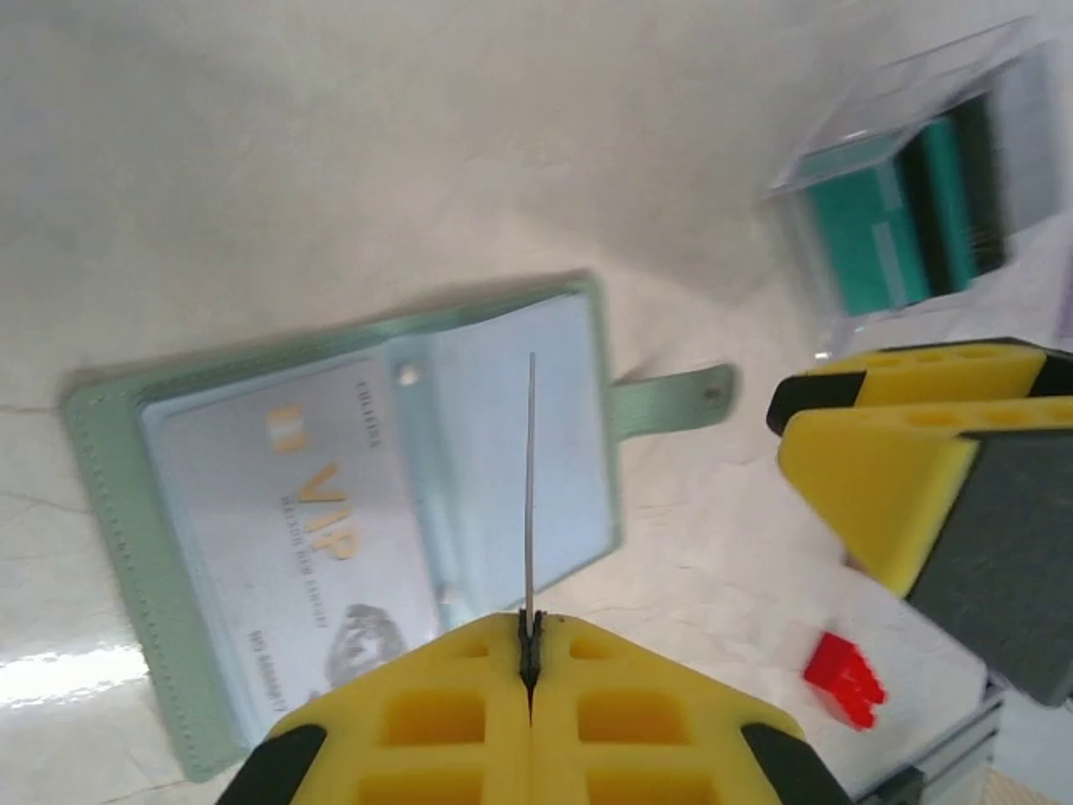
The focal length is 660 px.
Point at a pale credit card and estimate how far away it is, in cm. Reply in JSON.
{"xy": [280, 468], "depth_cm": 16.2}
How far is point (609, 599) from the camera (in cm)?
26.0
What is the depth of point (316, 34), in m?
0.161
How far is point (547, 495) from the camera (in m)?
0.218
